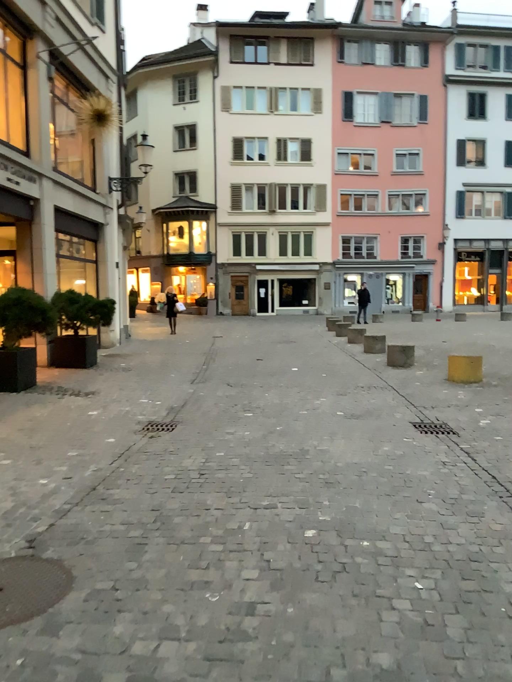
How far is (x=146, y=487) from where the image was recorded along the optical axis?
425cm

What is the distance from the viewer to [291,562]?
2.96m

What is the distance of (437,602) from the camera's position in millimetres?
2551

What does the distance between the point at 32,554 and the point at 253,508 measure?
136 centimetres

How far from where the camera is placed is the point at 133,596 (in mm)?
2664

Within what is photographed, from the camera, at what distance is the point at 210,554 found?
3086 mm

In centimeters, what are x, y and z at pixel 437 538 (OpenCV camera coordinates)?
(104, 117, 326)

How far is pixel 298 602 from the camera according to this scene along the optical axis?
8.41 feet

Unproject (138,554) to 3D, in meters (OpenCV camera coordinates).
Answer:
(-0.64, 1.21, 3.12)

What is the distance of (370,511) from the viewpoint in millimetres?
3670

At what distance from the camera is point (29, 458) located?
16.3 ft

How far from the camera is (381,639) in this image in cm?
227

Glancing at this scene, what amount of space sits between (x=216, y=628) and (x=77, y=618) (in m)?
0.64

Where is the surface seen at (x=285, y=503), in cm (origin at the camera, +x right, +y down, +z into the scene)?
(20, 114, 383)
